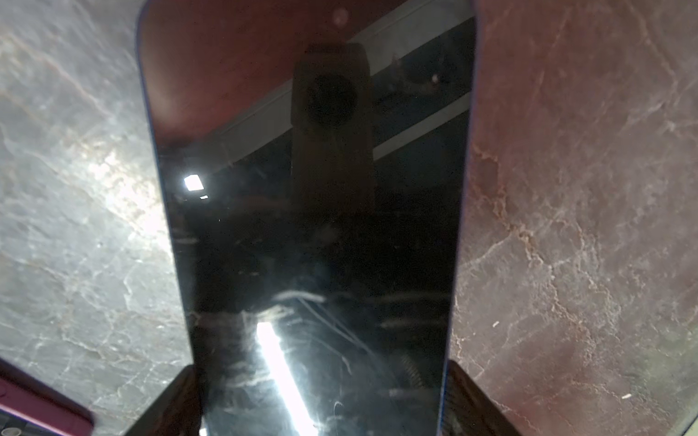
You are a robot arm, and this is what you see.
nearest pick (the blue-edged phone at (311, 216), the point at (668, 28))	the blue-edged phone at (311, 216)
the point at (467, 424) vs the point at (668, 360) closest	the point at (467, 424)
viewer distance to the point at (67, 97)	6.6 cm
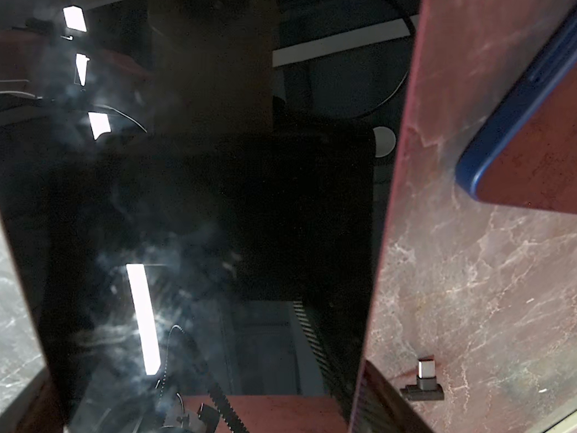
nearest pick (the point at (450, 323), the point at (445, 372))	the point at (450, 323)
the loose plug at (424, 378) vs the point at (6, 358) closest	the point at (6, 358)
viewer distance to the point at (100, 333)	7.7 cm
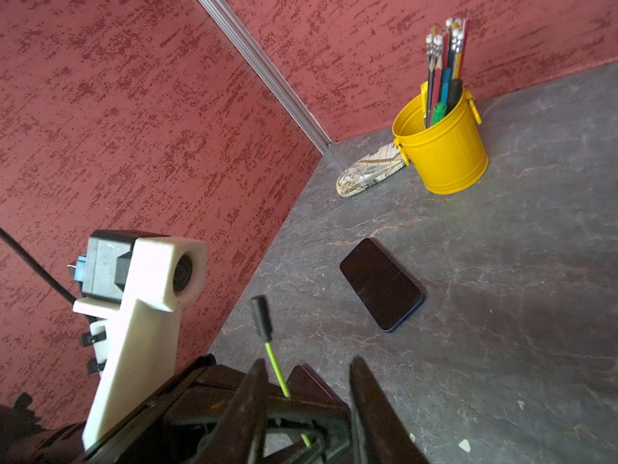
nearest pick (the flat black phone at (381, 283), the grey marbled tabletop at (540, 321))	the grey marbled tabletop
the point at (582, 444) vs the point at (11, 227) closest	the point at (582, 444)
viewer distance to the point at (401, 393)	29.6 cm
